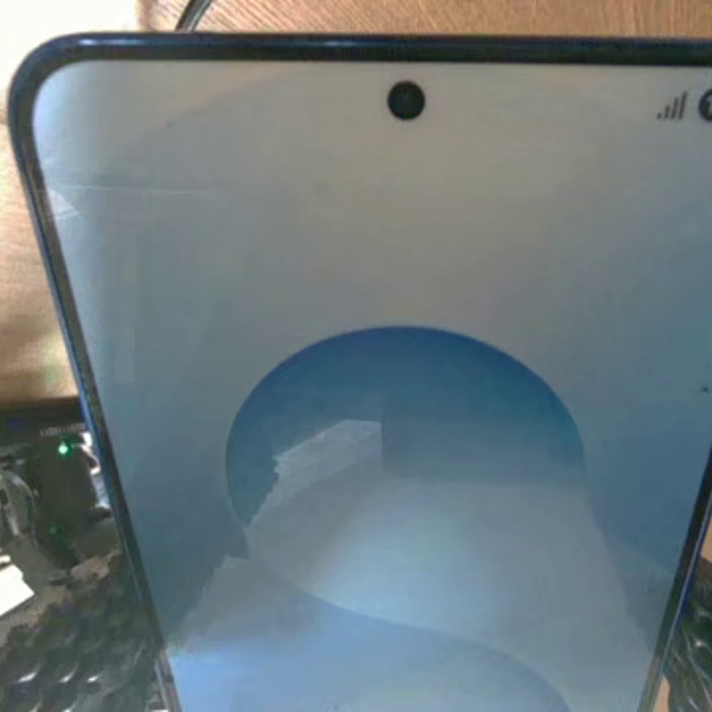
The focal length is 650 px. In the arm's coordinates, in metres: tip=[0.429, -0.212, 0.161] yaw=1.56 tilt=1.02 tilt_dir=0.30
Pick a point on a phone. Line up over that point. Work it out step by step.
Phone: pixel (416, 246)
Spot straight below the gripper: (414, 584)
Gap right in the picture ~ 0.018 m
Gap up in the picture ~ 0.038 m
Picture right, in the arm's axes = (cos(yaw), sin(yaw)) = (cos(1.56), sin(1.56)) = (0.011, 1.000)
Picture up, in the arm's axes = (-sin(yaw), cos(yaw)) = (-1.000, 0.011)
Move = gap right * picture right + gap up * picture up = 0.018 * (0.011, 1.000) + 0.038 * (-1.000, 0.011) = (-0.038, 0.018) m
Target = tip + move = (0.429, -0.212) + (-0.038, 0.018) = (0.391, -0.194) m
Distance to move = sqrt((-0.038)**2 + 0.018**2) = 0.042 m
Already lined up (within 0.02 m)? 0.042 >= 0.02, so no
